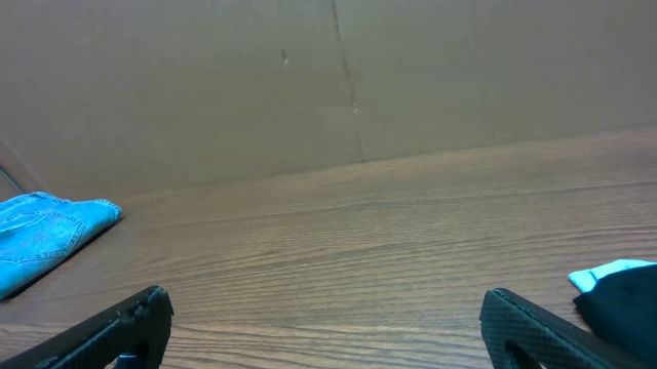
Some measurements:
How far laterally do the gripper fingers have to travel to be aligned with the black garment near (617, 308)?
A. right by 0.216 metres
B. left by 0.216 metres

A. right by 0.216 metres

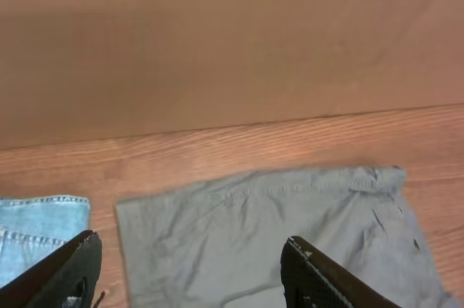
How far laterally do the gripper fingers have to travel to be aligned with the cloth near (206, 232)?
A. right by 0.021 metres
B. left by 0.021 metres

A. right by 0.021 metres

